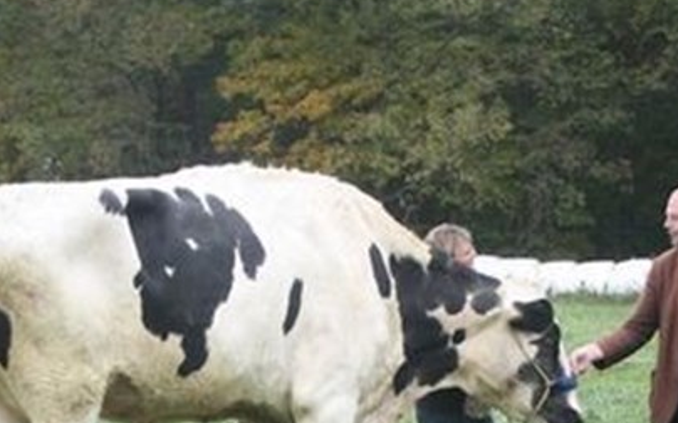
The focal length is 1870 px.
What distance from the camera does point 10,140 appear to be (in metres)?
52.3

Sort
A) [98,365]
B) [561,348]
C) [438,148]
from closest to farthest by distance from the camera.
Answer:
[98,365] < [561,348] < [438,148]

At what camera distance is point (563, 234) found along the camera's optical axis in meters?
50.4

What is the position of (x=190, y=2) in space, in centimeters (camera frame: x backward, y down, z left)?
(-5340, -591, 421)

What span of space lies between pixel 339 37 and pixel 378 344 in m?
40.4

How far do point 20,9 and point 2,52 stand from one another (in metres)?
1.35

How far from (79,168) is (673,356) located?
41244 millimetres

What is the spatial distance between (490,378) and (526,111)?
39002 millimetres

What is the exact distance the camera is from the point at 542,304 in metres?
11.2

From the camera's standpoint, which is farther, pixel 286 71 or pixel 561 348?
pixel 286 71

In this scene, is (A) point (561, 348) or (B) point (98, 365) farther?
(A) point (561, 348)

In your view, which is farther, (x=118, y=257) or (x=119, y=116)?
(x=119, y=116)

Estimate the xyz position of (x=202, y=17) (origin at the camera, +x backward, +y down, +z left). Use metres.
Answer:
(-52.98, -5.44, 3.85)

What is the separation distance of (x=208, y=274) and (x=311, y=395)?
3.30 feet

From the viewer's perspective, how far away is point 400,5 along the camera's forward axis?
158 ft

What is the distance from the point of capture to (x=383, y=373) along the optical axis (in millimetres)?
10819

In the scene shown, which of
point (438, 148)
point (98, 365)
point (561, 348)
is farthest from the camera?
point (438, 148)

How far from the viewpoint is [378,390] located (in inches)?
427

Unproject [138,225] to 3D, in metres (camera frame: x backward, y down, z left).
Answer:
(-9.57, 0.07, 1.03)

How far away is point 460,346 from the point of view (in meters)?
11.1

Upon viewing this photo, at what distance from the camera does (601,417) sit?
17419 mm

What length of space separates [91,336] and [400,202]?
39.9 meters

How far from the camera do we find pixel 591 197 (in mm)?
52046
